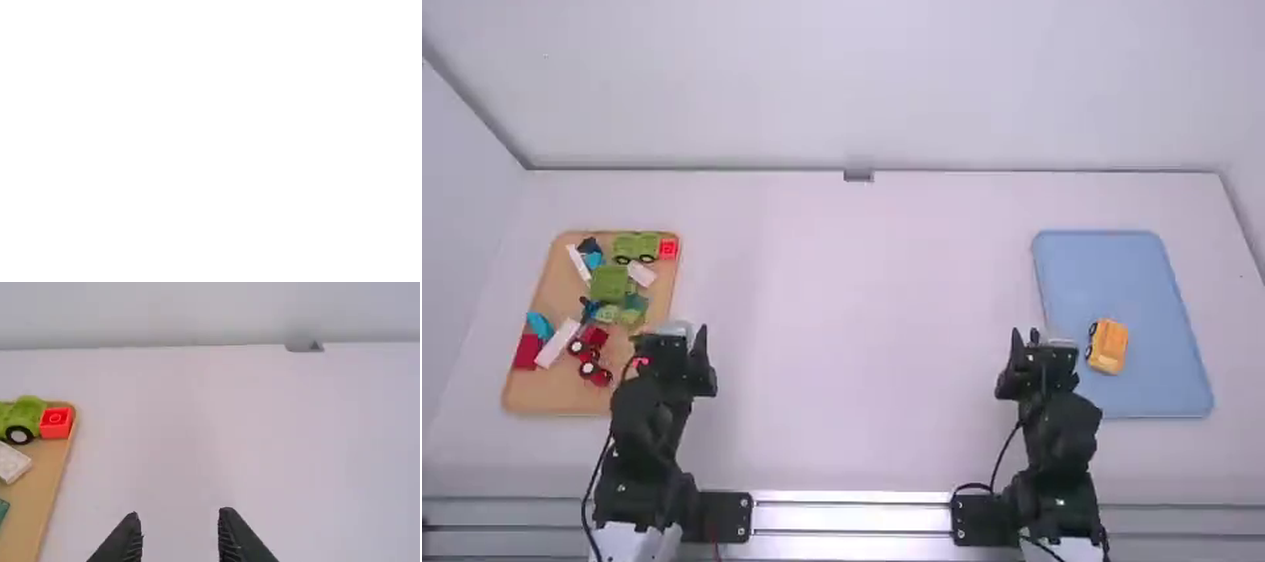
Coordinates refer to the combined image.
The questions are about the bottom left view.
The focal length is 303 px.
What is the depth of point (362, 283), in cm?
51.2
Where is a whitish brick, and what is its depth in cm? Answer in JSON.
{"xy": [3, 458], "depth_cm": 32.1}
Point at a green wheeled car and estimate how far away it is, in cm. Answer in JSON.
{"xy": [2, 417], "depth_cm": 35.4}
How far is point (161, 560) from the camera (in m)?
0.26
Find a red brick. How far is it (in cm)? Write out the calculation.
Location: (55, 422)
Endpoints: (39, 423), (71, 423)
Size in the image = 71 - 39 = 32 px
Actual size ≈ 3.7 cm
Depth = focal length * actual size / size in the image = 303 * 3.7 / 32 = 35.0 cm
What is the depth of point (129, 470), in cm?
33.2
